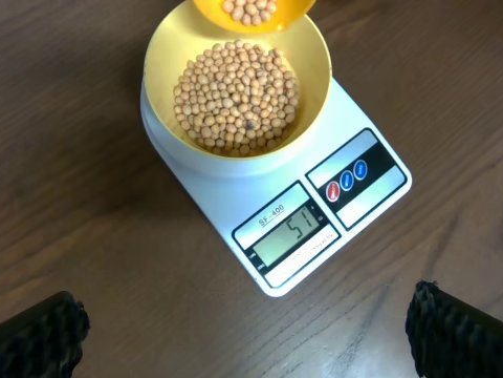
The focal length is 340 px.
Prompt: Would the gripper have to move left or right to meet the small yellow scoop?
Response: right

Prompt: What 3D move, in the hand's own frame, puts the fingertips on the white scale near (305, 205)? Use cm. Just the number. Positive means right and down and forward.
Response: 4.6, 5.5, 16.2

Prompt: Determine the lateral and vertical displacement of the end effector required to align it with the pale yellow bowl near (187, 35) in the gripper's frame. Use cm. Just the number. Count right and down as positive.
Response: -4.2, -6.5

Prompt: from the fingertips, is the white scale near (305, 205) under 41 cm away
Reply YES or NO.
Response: YES

